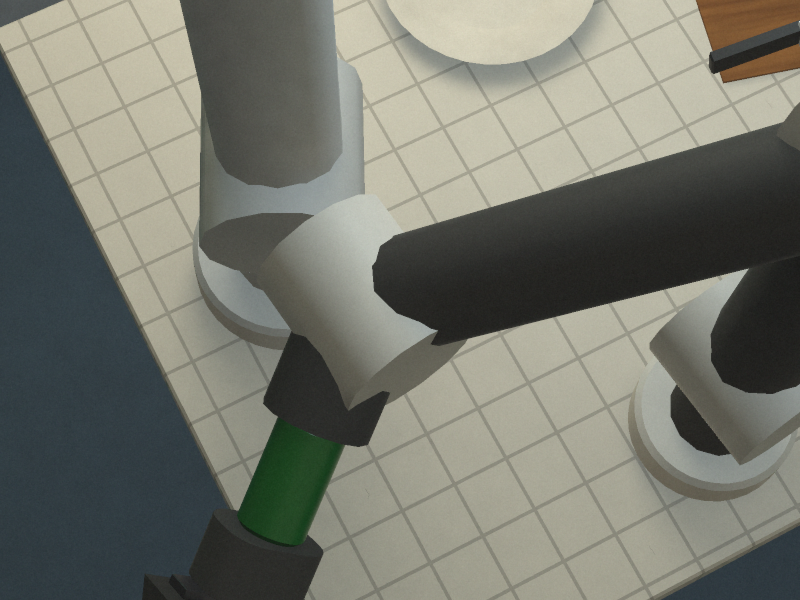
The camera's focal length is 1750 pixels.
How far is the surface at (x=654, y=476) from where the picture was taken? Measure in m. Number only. 1.141
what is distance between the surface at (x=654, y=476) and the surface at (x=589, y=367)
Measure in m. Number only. 0.086
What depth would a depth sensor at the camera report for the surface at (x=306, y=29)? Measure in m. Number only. 0.836
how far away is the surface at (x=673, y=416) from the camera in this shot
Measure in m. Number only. 1.119
